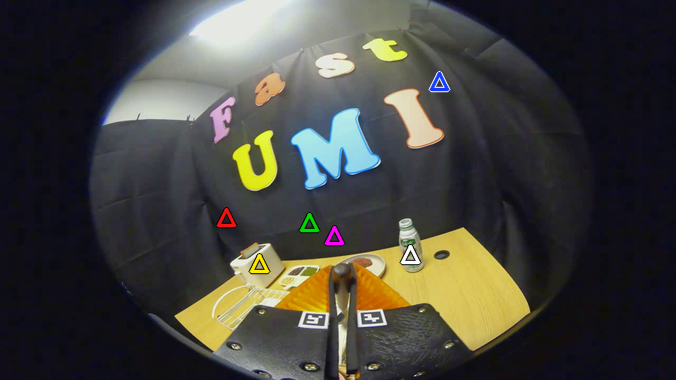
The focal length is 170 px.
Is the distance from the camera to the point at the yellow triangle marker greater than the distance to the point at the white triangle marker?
Yes.
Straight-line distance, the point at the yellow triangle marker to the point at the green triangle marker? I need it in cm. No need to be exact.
That's roughly 32 centimeters.
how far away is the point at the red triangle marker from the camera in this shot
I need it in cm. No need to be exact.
About 92 centimeters from the camera.
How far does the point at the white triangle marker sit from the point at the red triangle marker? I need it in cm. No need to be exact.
Roughly 105 centimeters.
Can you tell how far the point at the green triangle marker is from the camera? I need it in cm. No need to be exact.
79 centimeters.
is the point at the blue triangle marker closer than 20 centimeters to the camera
No.
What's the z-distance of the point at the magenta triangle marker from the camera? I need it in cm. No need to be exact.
76 centimeters from the camera.
